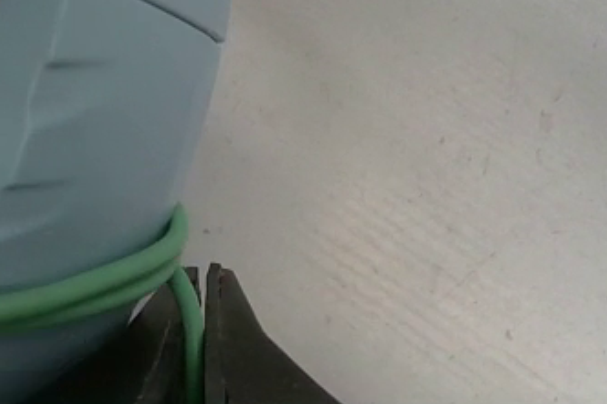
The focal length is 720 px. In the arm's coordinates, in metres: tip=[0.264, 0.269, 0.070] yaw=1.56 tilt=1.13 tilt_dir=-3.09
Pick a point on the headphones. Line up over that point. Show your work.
Headphones: at (105, 33)
Spot straight below the gripper: (202, 287)
Offset right in the picture ≈ -0.002 m
Offset up in the picture ≈ 0.023 m
Picture right, in the arm's axes = (cos(yaw), sin(yaw)) = (cos(1.56), sin(1.56)) = (0.011, 1.000)
Picture up, in the arm's axes = (-sin(yaw), cos(yaw)) = (-1.000, 0.011)
Move = offset right * picture right + offset up * picture up = -0.002 * (0.011, 1.000) + 0.023 * (-1.000, 0.011) = (-0.023, -0.002) m
New position = tip + move = (0.264, 0.269) + (-0.023, -0.002) = (0.241, 0.267) m
Distance to move = sqrt((-0.023)^2 + (-0.002)^2) = 0.023 m
Lined up already (within 0.02 m)? 0.023 >= 0.02, so no
